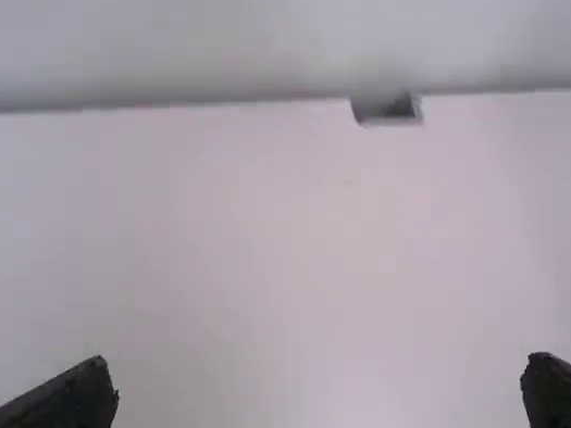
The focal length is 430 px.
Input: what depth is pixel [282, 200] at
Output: The z-distance from the camera to pixel [282, 200] is 325mm.
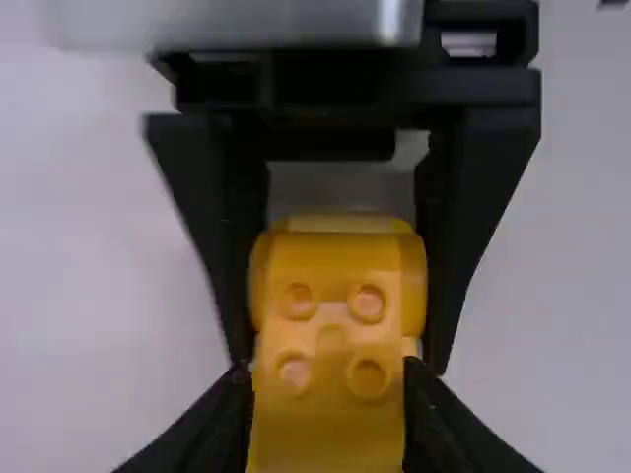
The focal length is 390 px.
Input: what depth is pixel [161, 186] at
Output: The z-distance from the camera to pixel [161, 186] is 169mm.
